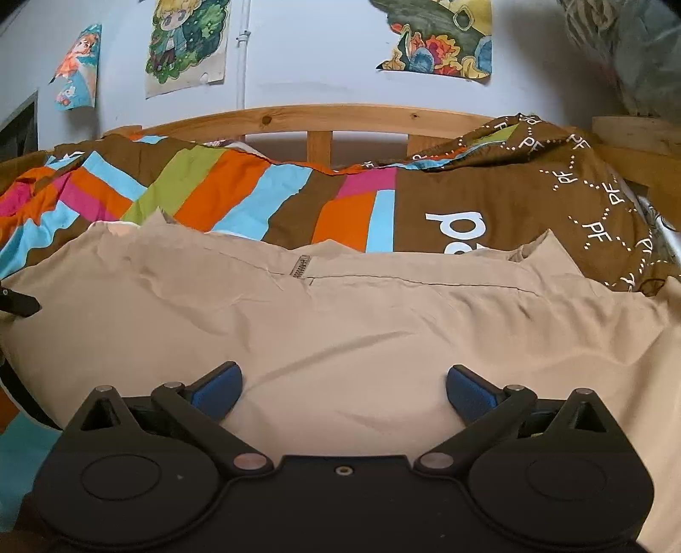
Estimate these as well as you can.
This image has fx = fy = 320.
Tell me how much more distant the wooden bed rail seen at (340, 116) is than the surface at (436, 195). Don't use digits.
Answer:
Thirteen centimetres
Tell me how much more distant the surface at (270, 104) is than the surface at (384, 22). Don't use digits.
Answer:
Twelve centimetres
Tell me how much more distant the surface at (298, 164) is than the surface at (137, 194). Don't use digits.
Answer:
Thirteen centimetres
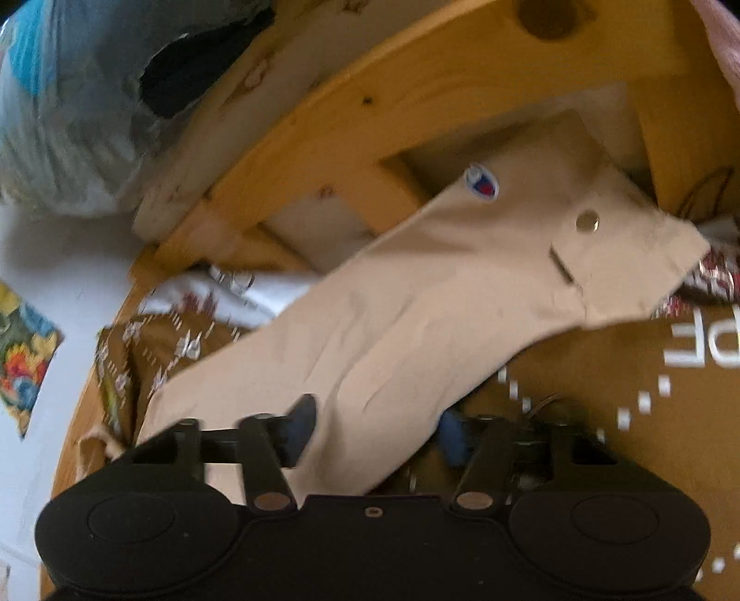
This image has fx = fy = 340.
Tell me how much more distant the surface at (120, 378) is than the snap cuff seen at (588, 222). Don't use digits.
Answer:
Twenty centimetres
Tell me how much more distant the surface at (123, 327) is than the surface at (561, 398). Don't use digits.
Answer:
Twenty-six centimetres
